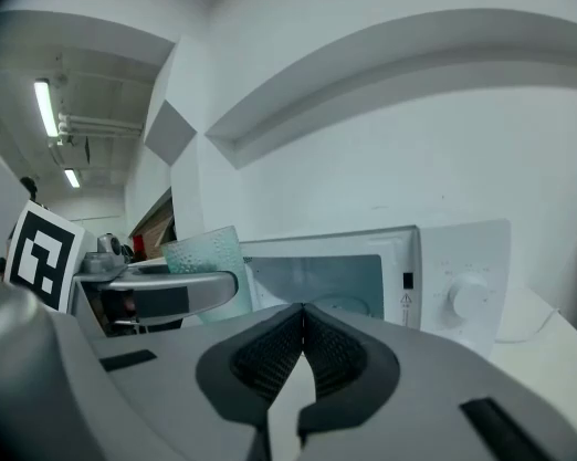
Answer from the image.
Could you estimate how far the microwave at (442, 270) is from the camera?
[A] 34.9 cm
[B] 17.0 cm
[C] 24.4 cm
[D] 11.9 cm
[D] 11.9 cm

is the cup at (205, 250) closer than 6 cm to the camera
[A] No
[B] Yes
[A] No

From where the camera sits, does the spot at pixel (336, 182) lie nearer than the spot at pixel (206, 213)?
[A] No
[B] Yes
[B] Yes

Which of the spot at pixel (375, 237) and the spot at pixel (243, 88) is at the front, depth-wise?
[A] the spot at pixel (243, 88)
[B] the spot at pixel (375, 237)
[B] the spot at pixel (375, 237)

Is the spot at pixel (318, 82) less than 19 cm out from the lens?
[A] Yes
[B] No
[B] No

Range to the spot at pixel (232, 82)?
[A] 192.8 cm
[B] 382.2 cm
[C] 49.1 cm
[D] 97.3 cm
[C] 49.1 cm

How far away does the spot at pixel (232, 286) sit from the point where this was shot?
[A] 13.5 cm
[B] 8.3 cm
[A] 13.5 cm

